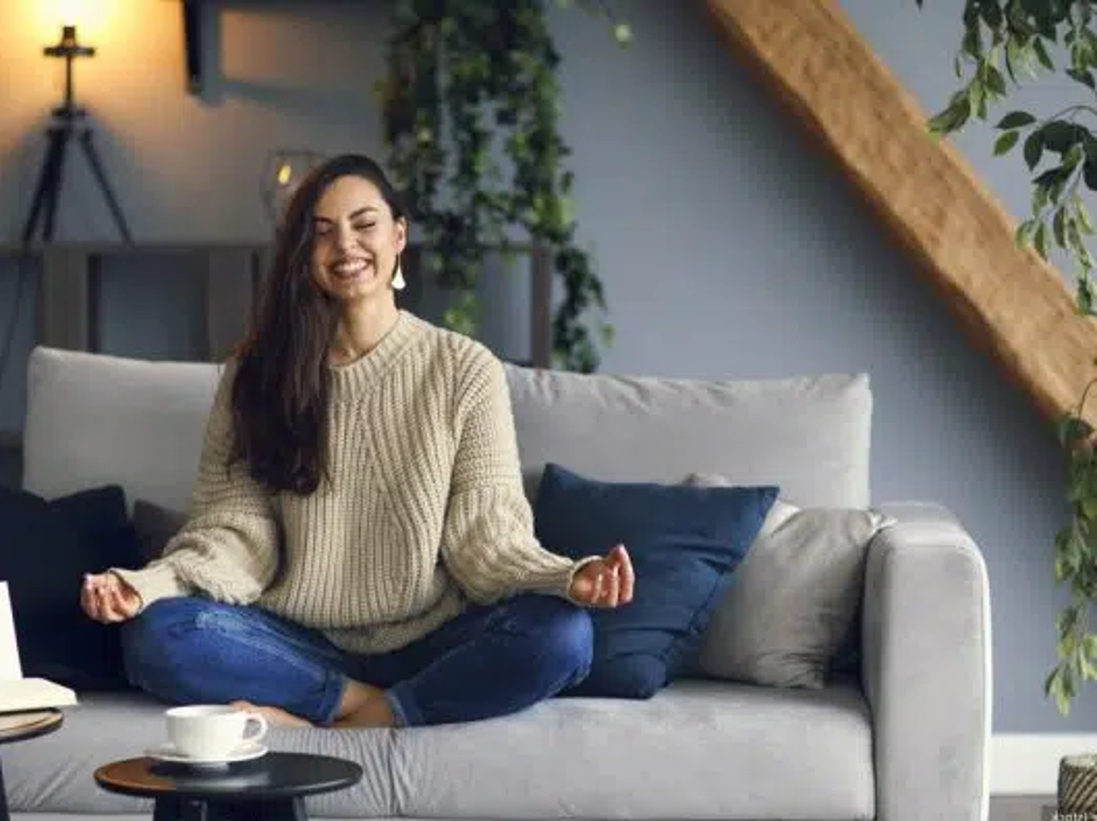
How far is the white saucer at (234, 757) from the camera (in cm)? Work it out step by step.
Opposite edges: (147, 754), (265, 754)
Actual size ≈ 13.3 cm
Size in pixels = 265 - 147 = 118 px
Focal length ≈ 2330 px
Depth = focal length * actual size / size in pixels = 2330 * 13.3 / 118 = 262.6 cm
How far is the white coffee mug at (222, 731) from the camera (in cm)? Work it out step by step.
Opposite edges: (166, 729), (266, 729)
Actual size ≈ 11.2 cm
Size in pixels = 266 - 166 = 100 px
Depth = focal length * actual size / size in pixels = 2330 * 11.2 / 100 = 261.0 cm
